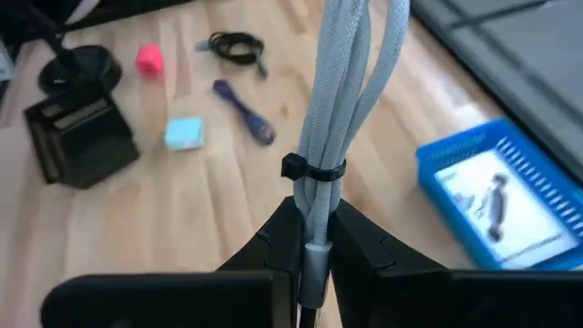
**Quick one: the small pink block at column 150, row 57 narrower than 70 mm?**
yes

**Given the location of the small pink block at column 150, row 57, what camera-frame translation (left/right, up/down, forward/back) would bring the small black slotted basket at column 82, row 135 to it?**
right: 82 mm, up: 128 mm, forward: 41 mm

